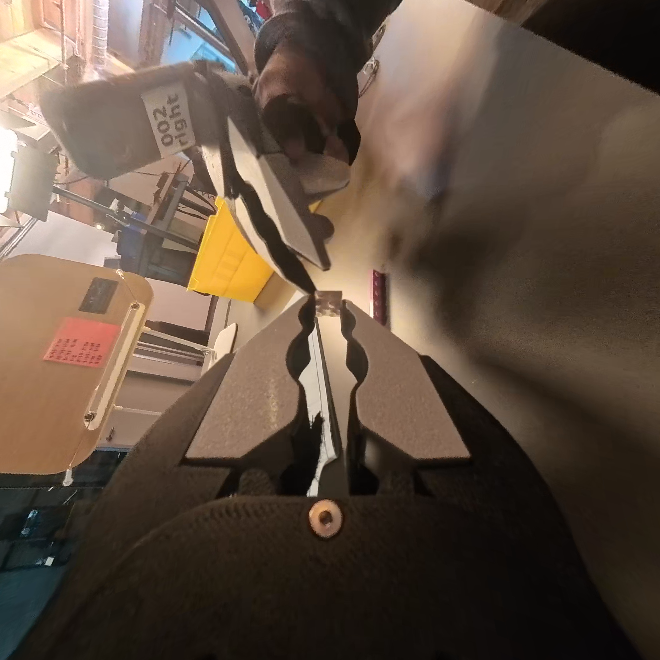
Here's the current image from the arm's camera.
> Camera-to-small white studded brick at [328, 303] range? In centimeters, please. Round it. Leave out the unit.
14
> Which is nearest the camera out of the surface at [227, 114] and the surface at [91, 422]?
surface at [227, 114]
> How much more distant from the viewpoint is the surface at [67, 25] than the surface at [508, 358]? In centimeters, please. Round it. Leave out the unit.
387
